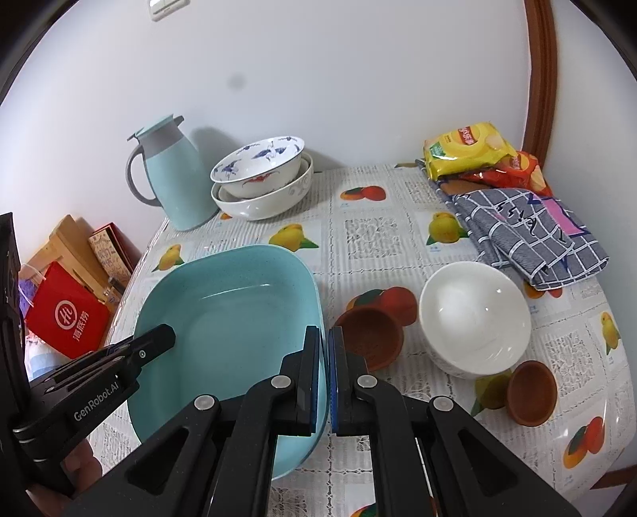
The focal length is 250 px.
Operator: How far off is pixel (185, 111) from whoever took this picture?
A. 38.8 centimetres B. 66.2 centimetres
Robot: A. 38.8 centimetres
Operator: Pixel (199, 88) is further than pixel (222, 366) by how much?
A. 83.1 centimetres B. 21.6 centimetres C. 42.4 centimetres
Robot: B. 21.6 centimetres
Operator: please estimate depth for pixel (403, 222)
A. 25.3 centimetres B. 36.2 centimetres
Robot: B. 36.2 centimetres
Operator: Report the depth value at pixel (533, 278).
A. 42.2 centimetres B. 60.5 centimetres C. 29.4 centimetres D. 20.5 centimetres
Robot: D. 20.5 centimetres
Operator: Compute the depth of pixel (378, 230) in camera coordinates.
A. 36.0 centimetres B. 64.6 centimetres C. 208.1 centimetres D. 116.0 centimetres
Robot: A. 36.0 centimetres
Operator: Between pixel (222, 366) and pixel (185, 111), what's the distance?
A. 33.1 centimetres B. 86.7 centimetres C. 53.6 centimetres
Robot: C. 53.6 centimetres
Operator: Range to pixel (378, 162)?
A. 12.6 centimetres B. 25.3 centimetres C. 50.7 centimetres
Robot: C. 50.7 centimetres
